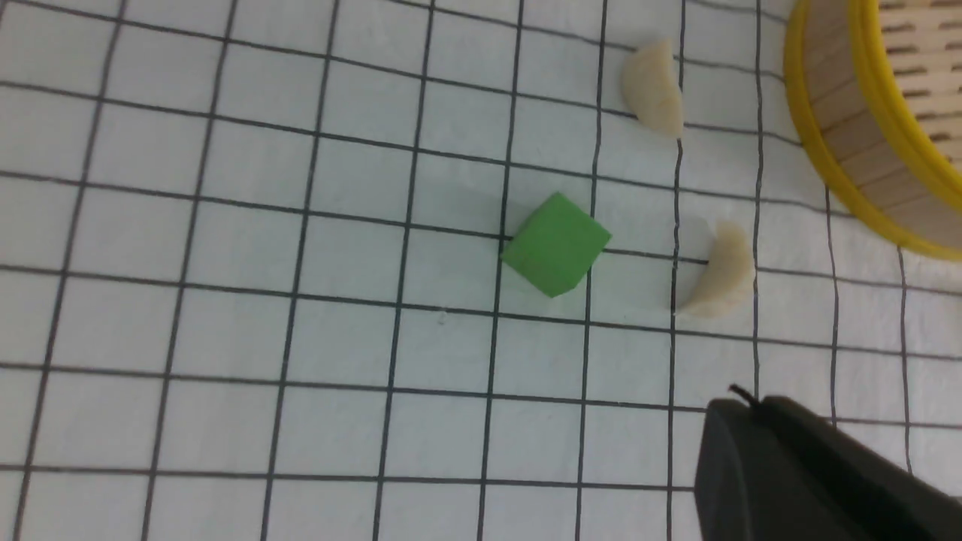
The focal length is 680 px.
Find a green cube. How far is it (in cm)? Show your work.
Position in the image: (556, 246)
Edge pixels: (529, 280), (583, 212)
Span in pixels = √((583 − 529)² + (280 − 212)²) = 87 px
Actual span ≈ 4.2 cm
Depth = focal length × actual span ÷ span in pixels = 680 × 4.2 ÷ 87 = 32.8 cm
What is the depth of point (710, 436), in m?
0.110
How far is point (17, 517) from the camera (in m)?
0.277
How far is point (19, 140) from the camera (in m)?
0.301
